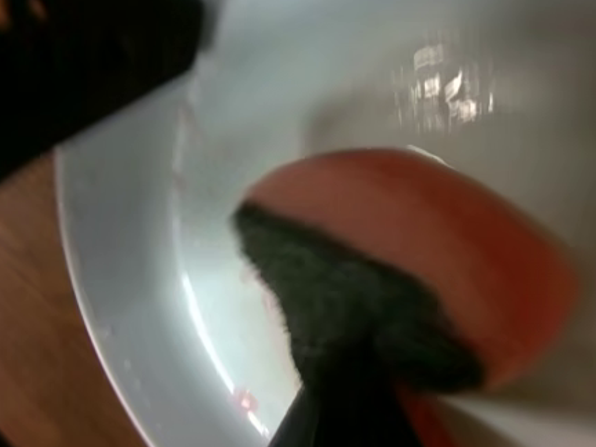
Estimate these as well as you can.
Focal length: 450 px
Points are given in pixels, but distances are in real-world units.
Straight-line distance, point (574, 399) to point (438, 102): 72 mm.
In this photo, of point (128, 195) and point (331, 134), the one closer to the camera is point (331, 134).
Looking through the camera, point (86, 249) is about 162 mm away.
Point (523, 24) has a depth from the camera of 81 mm.
Point (438, 102) has a depth from the camera of 94 mm.
